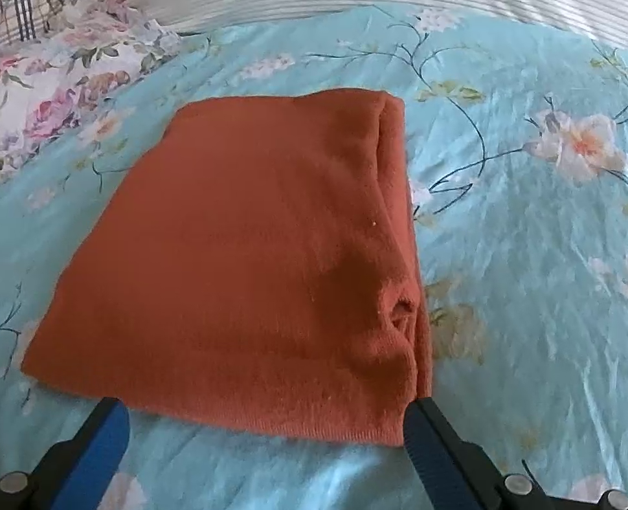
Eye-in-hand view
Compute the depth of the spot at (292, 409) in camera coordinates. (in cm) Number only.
15.8
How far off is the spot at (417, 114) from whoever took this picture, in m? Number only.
0.359
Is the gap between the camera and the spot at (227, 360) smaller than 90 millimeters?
Nope
